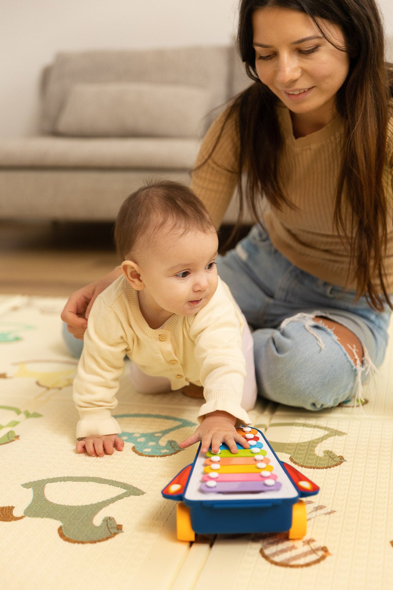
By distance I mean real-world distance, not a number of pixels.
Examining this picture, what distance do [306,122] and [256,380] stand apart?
0.44m

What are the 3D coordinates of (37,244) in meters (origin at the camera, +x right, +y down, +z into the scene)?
(-0.71, -0.23, 2.56)

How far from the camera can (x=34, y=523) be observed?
2.05 feet

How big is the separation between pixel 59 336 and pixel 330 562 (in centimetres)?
89

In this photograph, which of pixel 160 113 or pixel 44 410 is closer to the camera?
pixel 44 410

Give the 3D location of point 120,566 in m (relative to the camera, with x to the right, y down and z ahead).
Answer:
(-0.07, 0.26, 0.55)

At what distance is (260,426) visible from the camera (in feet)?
2.83

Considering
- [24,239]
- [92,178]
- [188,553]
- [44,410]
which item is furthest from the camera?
[24,239]

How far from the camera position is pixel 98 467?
2.45 ft

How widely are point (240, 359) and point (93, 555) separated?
314 millimetres

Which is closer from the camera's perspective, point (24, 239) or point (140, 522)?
point (140, 522)

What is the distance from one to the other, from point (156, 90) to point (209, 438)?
7.06ft

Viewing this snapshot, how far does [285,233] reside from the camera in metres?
1.08

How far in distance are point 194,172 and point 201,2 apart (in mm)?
2099

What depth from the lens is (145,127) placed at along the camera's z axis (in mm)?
2475

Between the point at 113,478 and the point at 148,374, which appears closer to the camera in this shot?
the point at 113,478

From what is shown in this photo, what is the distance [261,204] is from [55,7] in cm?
176

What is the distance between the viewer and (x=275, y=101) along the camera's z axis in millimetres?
953

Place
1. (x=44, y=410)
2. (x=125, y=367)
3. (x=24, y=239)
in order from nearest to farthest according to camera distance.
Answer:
(x=44, y=410), (x=125, y=367), (x=24, y=239)

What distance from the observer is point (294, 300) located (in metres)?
1.07

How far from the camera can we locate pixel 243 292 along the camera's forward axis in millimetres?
1141

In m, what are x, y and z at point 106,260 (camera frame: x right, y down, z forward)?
(-0.35, -0.13, 2.21)

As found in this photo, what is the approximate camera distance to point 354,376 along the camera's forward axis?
913mm
